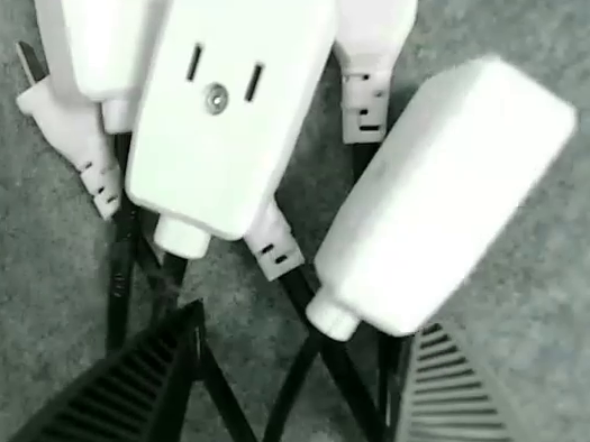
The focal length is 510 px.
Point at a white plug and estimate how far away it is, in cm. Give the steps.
Position in the image: (481, 130)
Endpoints: (336, 338), (522, 74)
Apparent size = √((522 − 336)² + (338 − 74)²) = 323 px
True size ≈ 5.5 cm
Distance from the camera = focal length × true size ÷ apparent size = 510 × 5.5 ÷ 323 = 8.7 cm
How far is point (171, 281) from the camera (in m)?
0.126
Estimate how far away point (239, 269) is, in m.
0.126
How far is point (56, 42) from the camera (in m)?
0.111
